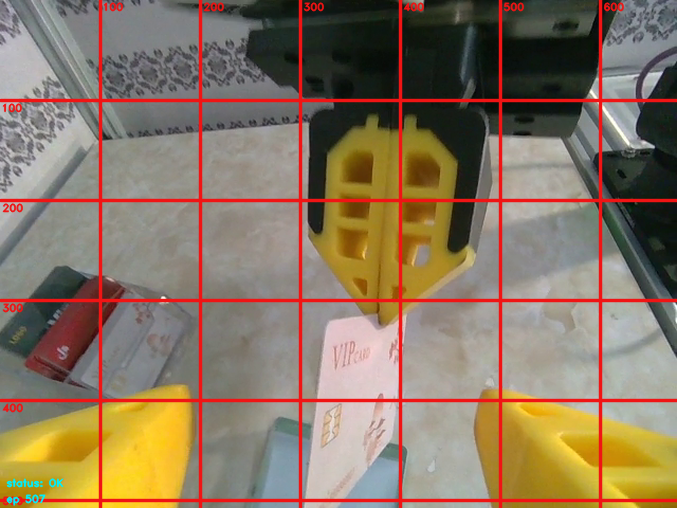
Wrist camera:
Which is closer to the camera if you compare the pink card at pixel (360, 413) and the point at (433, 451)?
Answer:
Of the pink card at pixel (360, 413) and the point at (433, 451), the lower depth value goes to the pink card at pixel (360, 413).
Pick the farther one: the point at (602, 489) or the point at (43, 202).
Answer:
Looking at the point at (602, 489) and the point at (43, 202), the one further back is the point at (43, 202).
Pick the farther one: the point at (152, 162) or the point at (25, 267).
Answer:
Of the pair the point at (152, 162) and the point at (25, 267), the one farther out is the point at (152, 162).
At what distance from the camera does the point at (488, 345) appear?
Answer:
The distance between the lens and the point at (488, 345) is 35.4 cm.
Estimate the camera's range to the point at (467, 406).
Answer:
Relative to the camera, the point at (467, 406) sits at a depth of 32.2 cm.
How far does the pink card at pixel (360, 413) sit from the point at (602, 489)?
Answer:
The direct distance between the point at (602, 489) and the pink card at pixel (360, 413) works out to 8.3 cm.
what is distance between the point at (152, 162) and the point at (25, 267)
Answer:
A straight line from the point at (152, 162) to the point at (25, 267) would be 22.3 cm long.
